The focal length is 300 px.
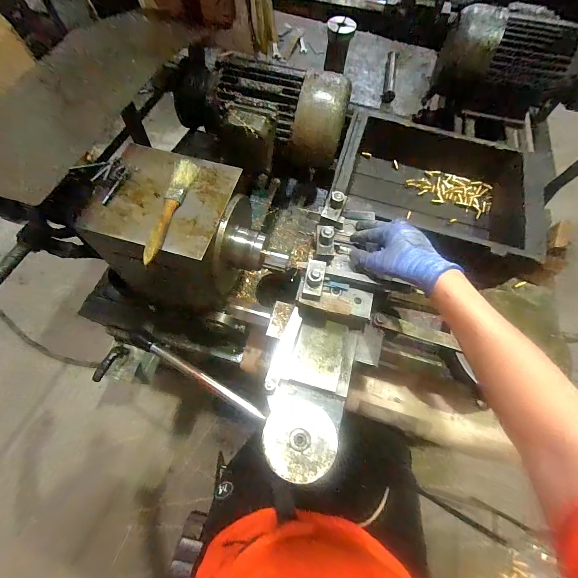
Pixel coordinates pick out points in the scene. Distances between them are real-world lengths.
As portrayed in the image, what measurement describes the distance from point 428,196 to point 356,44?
520 mm

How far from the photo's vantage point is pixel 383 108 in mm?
765

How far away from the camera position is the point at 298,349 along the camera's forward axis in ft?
1.483

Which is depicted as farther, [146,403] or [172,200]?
[146,403]

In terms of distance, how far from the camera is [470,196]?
767mm

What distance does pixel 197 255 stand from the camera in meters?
0.353

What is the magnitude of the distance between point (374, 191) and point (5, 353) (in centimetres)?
154.2

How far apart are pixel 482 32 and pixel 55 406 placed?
1817mm

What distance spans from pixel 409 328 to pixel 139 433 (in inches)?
44.79

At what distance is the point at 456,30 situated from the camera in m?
0.710

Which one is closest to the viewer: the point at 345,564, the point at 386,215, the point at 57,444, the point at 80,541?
the point at 345,564

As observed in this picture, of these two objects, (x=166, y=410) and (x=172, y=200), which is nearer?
(x=172, y=200)

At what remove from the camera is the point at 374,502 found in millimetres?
509

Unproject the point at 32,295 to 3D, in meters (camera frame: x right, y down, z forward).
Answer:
(-1.142, 0.033, 1.287)

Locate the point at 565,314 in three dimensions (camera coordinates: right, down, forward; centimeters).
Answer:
(174.6, 17.0, 199.4)

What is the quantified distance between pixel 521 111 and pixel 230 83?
0.690 metres

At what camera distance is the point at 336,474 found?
0.532 meters

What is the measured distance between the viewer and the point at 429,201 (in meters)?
0.762

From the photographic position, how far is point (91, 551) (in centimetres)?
101.2

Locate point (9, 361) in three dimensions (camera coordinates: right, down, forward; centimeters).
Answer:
(-116.0, 30.1, 119.3)

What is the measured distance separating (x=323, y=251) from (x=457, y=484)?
3.612 feet

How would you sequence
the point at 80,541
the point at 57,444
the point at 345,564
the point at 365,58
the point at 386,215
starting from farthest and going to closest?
the point at 57,444 > the point at 80,541 > the point at 365,58 > the point at 386,215 > the point at 345,564

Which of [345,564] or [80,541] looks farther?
[80,541]
